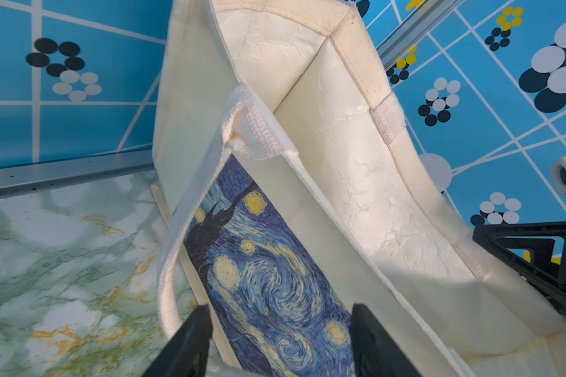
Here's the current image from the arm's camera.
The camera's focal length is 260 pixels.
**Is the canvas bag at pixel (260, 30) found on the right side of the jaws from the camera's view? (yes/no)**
no

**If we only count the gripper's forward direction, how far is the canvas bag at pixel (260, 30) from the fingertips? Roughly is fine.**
16 centimeters

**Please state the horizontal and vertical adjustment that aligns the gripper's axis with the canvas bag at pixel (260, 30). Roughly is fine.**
left by 1 centimeter; up by 9 centimeters

